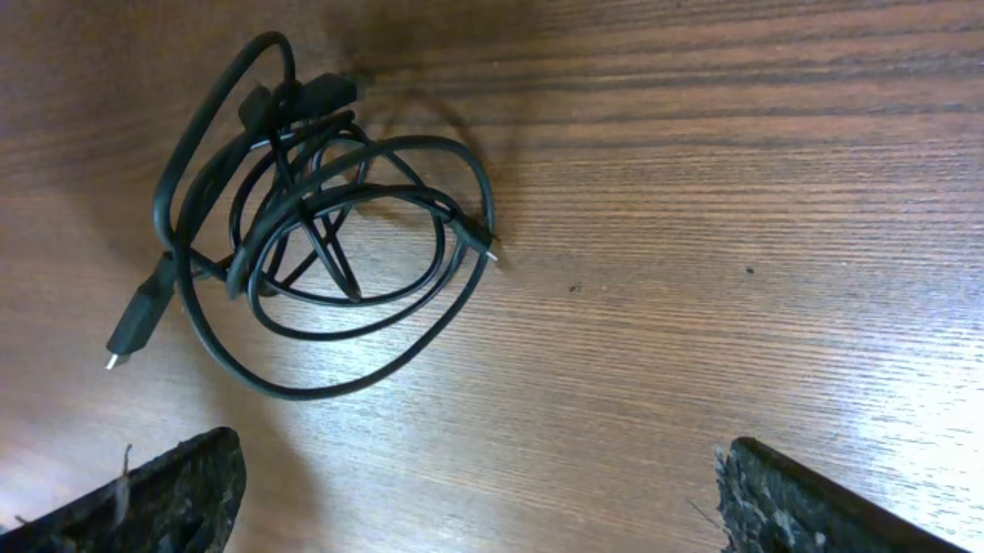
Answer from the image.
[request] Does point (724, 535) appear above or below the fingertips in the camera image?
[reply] below
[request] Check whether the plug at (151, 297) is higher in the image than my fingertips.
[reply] yes
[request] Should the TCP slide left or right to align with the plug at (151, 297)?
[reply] left
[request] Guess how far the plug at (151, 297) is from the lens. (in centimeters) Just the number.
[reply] 15.1
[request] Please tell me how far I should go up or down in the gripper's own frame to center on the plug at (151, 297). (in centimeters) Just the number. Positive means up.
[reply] 0.2
